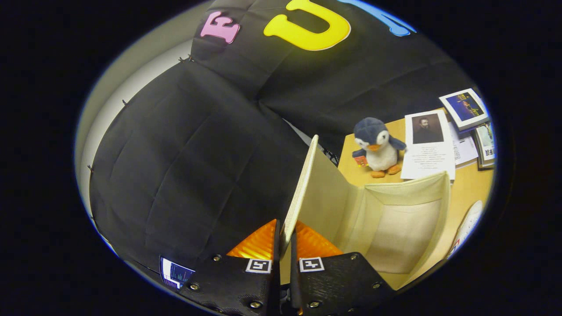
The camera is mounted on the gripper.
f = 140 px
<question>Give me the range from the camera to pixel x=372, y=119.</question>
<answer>33.1 centimeters</answer>
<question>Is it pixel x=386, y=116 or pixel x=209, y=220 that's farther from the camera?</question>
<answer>pixel x=209, y=220</answer>
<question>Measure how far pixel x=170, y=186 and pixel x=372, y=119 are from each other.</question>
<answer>91.0 centimeters</answer>
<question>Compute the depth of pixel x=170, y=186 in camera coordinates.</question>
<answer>56.2 centimeters</answer>
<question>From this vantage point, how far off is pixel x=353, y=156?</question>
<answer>48.1 centimeters</answer>
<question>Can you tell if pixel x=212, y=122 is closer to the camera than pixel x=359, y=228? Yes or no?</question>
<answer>no</answer>
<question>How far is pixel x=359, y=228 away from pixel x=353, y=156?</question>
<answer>29.9 centimeters</answer>
